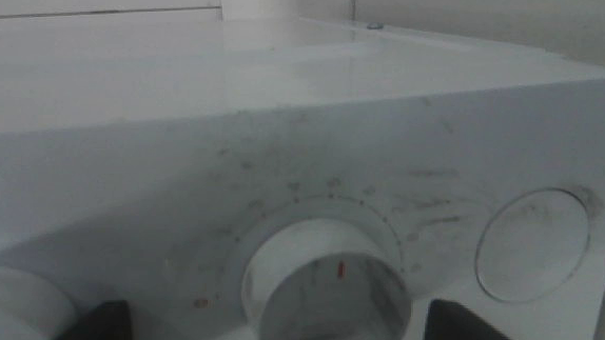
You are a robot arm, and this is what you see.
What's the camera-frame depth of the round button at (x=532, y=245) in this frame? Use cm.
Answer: Close to 14.5 centimeters.
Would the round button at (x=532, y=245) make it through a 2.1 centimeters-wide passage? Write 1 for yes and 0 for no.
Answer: 0
